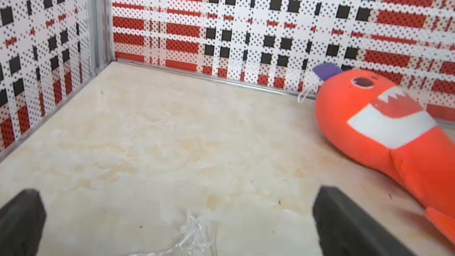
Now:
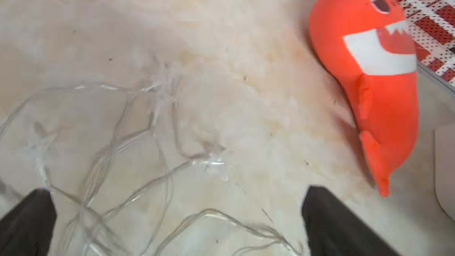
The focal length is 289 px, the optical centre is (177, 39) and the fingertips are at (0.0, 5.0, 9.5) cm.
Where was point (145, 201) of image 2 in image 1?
out of view
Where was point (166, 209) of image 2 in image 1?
out of view
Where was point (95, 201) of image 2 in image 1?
out of view
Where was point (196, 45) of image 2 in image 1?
[220, 186]
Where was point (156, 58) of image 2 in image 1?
[183, 211]
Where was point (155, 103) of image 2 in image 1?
out of view
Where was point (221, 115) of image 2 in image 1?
[268, 249]
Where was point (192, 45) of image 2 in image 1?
[216, 187]
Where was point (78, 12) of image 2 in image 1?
[106, 193]
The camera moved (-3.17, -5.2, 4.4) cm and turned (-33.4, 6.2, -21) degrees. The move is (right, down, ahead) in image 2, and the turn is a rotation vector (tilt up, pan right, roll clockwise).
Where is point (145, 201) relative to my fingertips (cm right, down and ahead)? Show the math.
Match in image 1: out of view, so can't triangulate
Depth ≈ 22.0 cm
Right of the camera ≈ -2.4 cm
Down from the camera ≈ 11.5 cm
Offset = (right, down, depth) − fingertips = (-2.4, 11.5, 22.0) − (0.0, 5.0, 9.5) = (-2.4, 6.5, 12.5) cm
If I closed now, would that point be between the fingertips? no
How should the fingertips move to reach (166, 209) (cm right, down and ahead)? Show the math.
Match in image 1: out of view, so can't triangulate
Depth ≈ 22.3 cm
Right of the camera ≈ -0.8 cm
Down from the camera ≈ 12.3 cm
Offset = (right, down, depth) − fingertips = (-0.8, 12.3, 22.3) − (0.0, 5.0, 9.5) = (-0.8, 7.3, 12.8) cm
If I closed now, would that point be between the fingertips? no
